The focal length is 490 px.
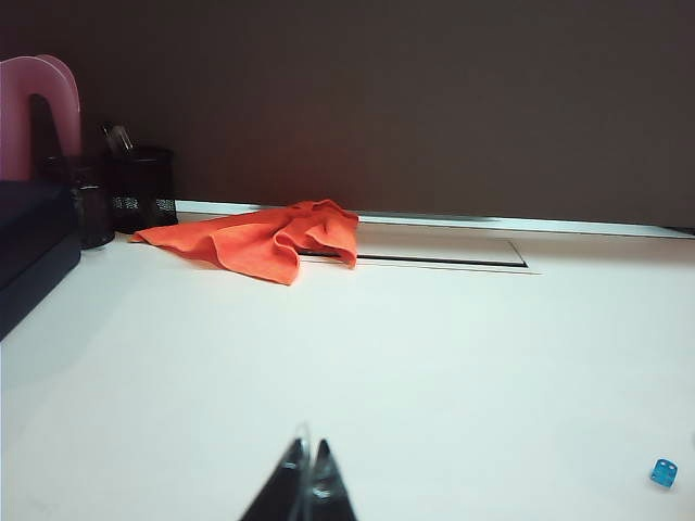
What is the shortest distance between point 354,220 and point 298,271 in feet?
0.51

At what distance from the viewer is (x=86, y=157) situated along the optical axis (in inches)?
23.52

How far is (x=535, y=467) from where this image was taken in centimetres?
32.3

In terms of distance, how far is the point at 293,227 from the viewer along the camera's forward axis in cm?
64.6

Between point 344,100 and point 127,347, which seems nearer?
point 127,347

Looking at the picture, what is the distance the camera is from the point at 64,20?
61.5cm

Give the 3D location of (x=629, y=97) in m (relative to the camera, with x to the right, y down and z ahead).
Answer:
(0.352, -0.213, 0.640)

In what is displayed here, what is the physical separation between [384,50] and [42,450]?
0.55 m

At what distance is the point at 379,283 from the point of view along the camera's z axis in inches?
21.88

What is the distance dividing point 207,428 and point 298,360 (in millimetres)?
97

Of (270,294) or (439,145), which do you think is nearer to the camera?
(270,294)

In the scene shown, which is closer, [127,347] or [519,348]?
[127,347]

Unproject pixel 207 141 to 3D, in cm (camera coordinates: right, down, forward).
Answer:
(-20.5, -16.5, 68.0)

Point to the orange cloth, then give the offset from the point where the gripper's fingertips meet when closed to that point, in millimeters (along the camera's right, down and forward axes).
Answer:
(266, 234), offset (-106, -72, 532)

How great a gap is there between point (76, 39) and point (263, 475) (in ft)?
1.97

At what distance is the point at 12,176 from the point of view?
0.58 metres

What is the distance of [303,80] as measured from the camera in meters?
0.64

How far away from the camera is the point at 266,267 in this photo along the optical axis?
1.868 feet
